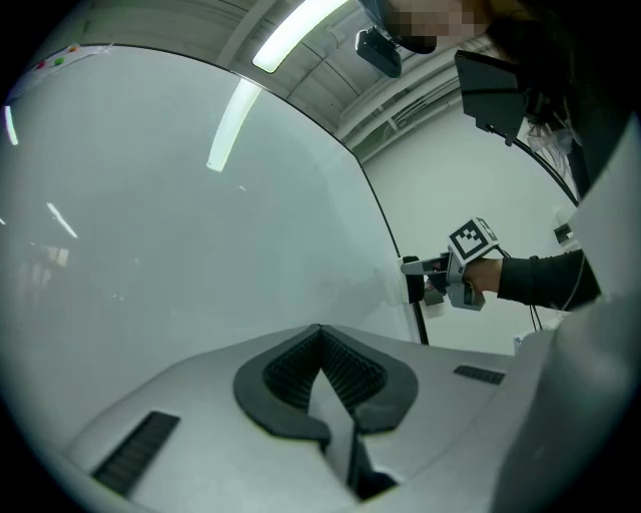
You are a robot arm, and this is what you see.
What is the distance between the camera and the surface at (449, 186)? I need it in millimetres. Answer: 938
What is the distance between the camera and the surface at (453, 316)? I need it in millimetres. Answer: 801
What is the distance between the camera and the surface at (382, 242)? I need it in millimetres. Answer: 387
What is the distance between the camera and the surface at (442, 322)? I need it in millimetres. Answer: 846
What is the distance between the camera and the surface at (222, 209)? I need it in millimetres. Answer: 124
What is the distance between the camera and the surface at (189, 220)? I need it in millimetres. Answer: 99
